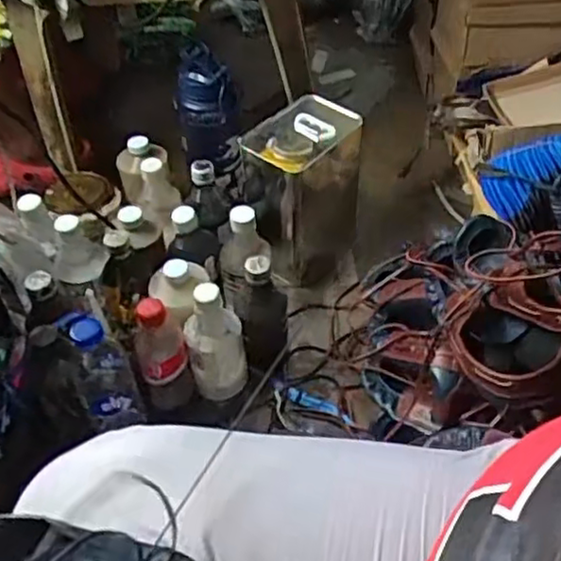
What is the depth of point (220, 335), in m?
0.794
